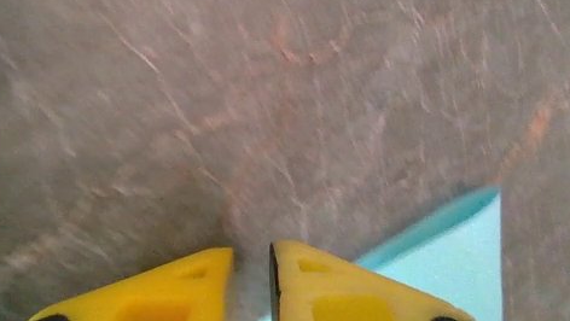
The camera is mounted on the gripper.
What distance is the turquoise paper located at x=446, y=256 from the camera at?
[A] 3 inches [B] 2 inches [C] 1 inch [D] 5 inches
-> D
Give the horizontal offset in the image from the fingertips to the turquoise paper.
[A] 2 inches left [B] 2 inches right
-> B
